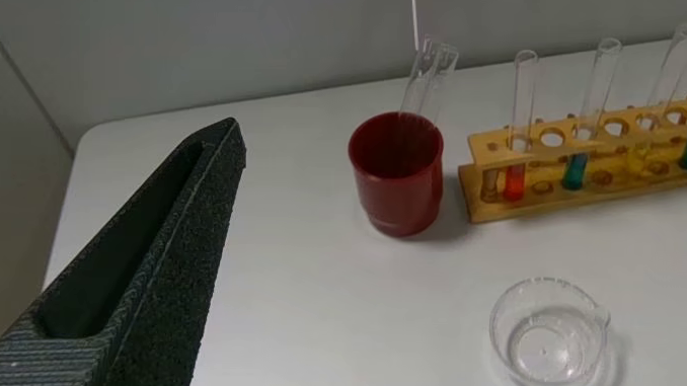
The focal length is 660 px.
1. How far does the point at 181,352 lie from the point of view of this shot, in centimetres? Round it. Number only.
10
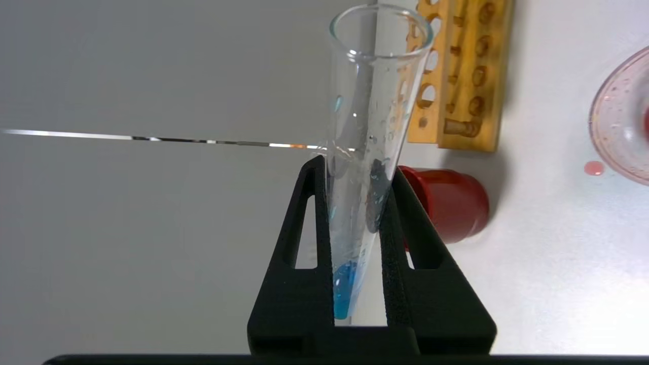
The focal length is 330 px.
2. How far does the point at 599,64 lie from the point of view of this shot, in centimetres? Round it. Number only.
25
